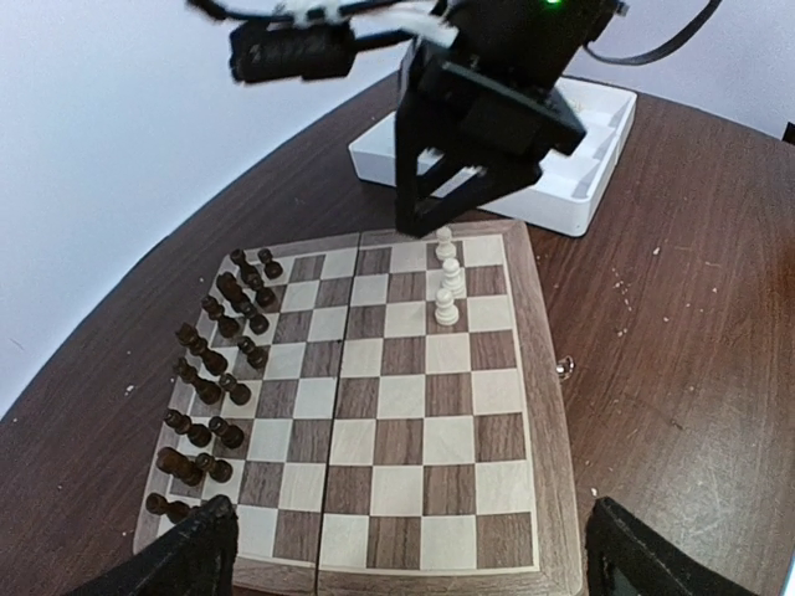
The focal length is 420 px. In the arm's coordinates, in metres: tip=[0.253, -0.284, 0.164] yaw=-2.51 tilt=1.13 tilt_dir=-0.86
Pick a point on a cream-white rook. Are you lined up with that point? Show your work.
Cream-white rook: at (445, 313)
Where the gripper would land if it went straight down: (455, 567)
Error right in the image: about 0.001 m
Error up in the image: about 0.162 m
Image right, in the arm's axes = (cos(yaw), sin(yaw)) = (cos(-2.51), sin(-2.51)) = (-0.807, -0.590)
Image up, in the arm's axes = (-sin(yaw), cos(yaw)) = (0.590, -0.807)
Move = error right * image right + error up * image up = 0.001 * (-0.807, -0.590) + 0.162 * (0.590, -0.807) = (0.095, -0.131) m
New position = tip + move = (0.253, -0.284) + (0.095, -0.131) = (0.348, -0.415) m
Distance to move = sqrt(0.095^2 + (-0.131)^2) = 0.162 m
Lined up (within 0.02 m)? 0.162 >= 0.02, so no
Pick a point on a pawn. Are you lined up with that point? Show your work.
Pawn: at (219, 468)
Where the gripper would land if it went straight down: (455, 567)
Error right in the image: about -0.146 m
Error up in the image: about 0.054 m
Image right, in the arm's axes = (cos(yaw), sin(yaw)) = (cos(-2.51), sin(-2.51)) = (-0.807, -0.590)
Image up, in the arm's axes = (-sin(yaw), cos(yaw)) = (0.590, -0.807)
Move = error right * image right + error up * image up = -0.146 * (-0.807, -0.590) + 0.054 * (0.590, -0.807) = (0.150, 0.043) m
New position = tip + move = (0.253, -0.284) + (0.150, 0.043) = (0.403, -0.241) m
Distance to move = sqrt(0.150^2 + 0.043^2) = 0.156 m
Lined up (within 0.02 m)? 0.156 >= 0.02, so no
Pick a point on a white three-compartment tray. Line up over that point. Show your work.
White three-compartment tray: at (562, 204)
Where the gripper would land if it went straight down: (455, 567)
Error right in the image: about 0.108 m
Error up in the image: about 0.265 m
Image right, in the arm's axes = (cos(yaw), sin(yaw)) = (cos(-2.51), sin(-2.51)) = (-0.807, -0.590)
Image up, in the arm's axes = (-sin(yaw), cos(yaw)) = (0.590, -0.807)
Move = error right * image right + error up * image up = 0.108 * (-0.807, -0.590) + 0.265 * (0.590, -0.807) = (0.069, -0.278) m
New position = tip + move = (0.253, -0.284) + (0.069, -0.278) = (0.322, -0.562) m
Distance to move = sqrt(0.069^2 + (-0.278)^2) = 0.286 m
Lined up before the move (within 0.02 m)? 0.286 >= 0.02, so no
